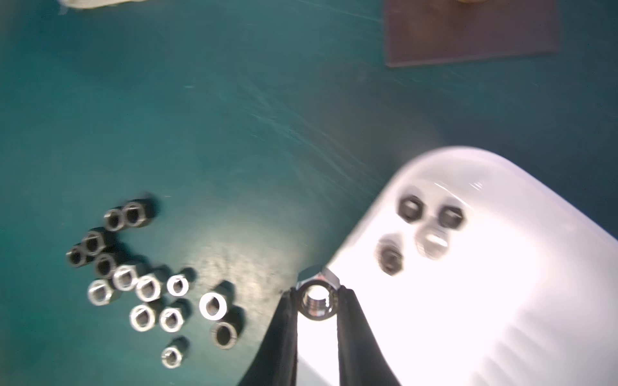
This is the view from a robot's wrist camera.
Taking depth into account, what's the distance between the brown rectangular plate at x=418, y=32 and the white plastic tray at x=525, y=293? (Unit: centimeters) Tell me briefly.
23 cm or so.
